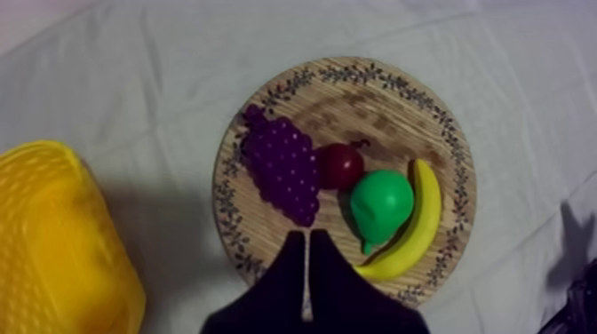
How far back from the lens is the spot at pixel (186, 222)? 37.2 centimeters
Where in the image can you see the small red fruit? (339, 166)
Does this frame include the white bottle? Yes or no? No
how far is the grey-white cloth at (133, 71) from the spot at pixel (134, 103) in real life 4.4 centimeters
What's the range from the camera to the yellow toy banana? 37.0 centimeters
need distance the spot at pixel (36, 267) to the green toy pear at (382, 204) 42.8 centimeters
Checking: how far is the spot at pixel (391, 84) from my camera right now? 41.5 centimeters
